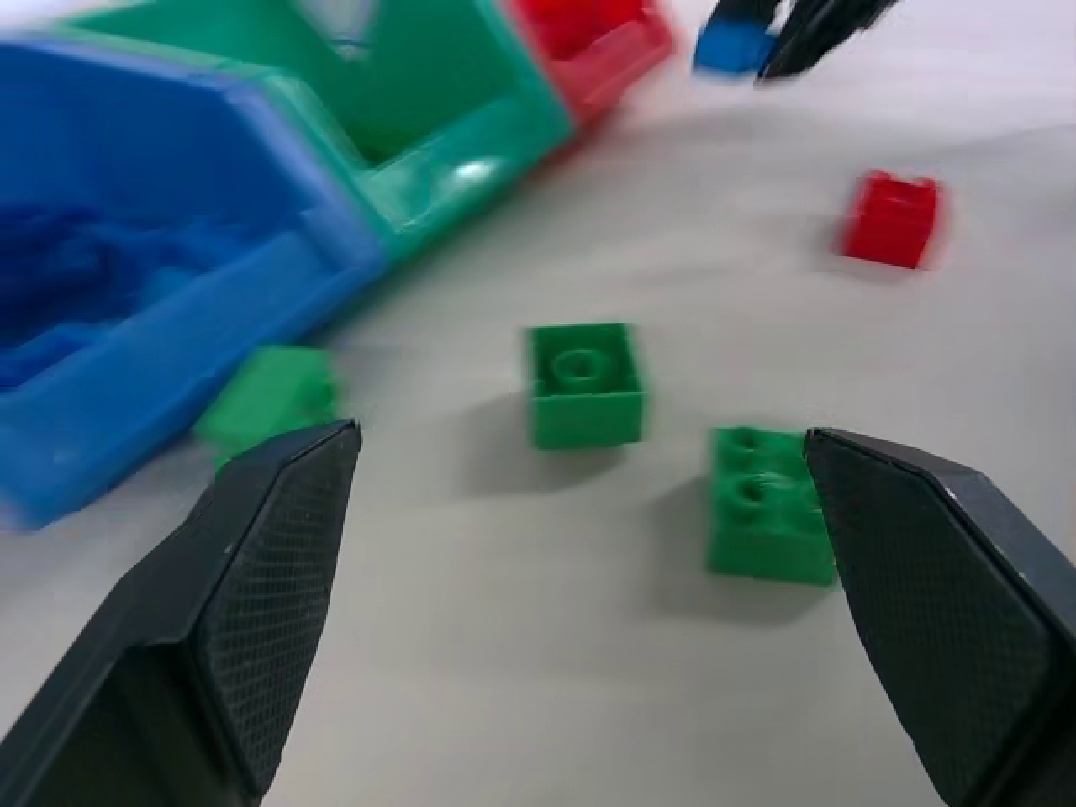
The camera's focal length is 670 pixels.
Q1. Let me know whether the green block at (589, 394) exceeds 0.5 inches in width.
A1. Yes

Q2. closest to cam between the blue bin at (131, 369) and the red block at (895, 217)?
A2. The blue bin

